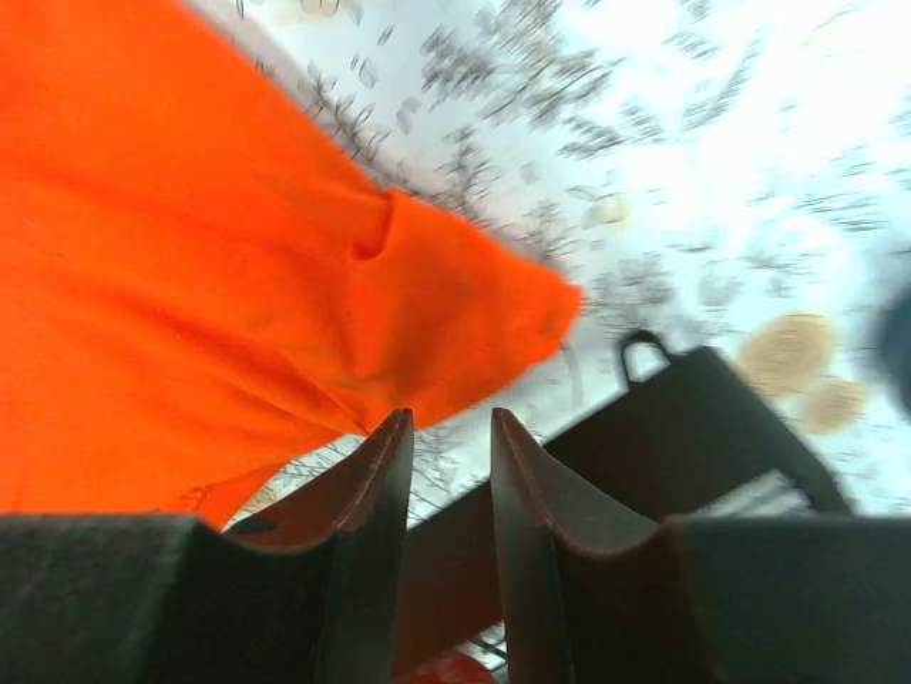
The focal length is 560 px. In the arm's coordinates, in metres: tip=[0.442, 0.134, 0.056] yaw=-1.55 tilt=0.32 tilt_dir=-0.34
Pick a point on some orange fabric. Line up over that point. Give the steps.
Orange fabric: at (222, 305)
Spot straight below the gripper: (442, 367)
Offset right in the image ≈ -0.061 m
Offset up in the image ≈ 0.023 m
Image right, in the arm's axes = (cos(yaw), sin(yaw)) = (cos(-1.55), sin(-1.55)) = (0.021, -1.000)
Image up, in the arm's axes = (-sin(yaw), cos(yaw)) = (1.000, 0.021)
Move = offset right × image right + offset up × image up = -0.061 × (0.021, -1.000) + 0.023 × (1.000, 0.021) = (0.022, 0.061) m
New position = tip + move = (0.442, 0.134) + (0.022, 0.061) = (0.464, 0.195) m
Distance to move = √(0.022² + 0.061²) = 0.065 m
Lined up already (within 0.02 m)? 0.065 ≥ 0.02, so no
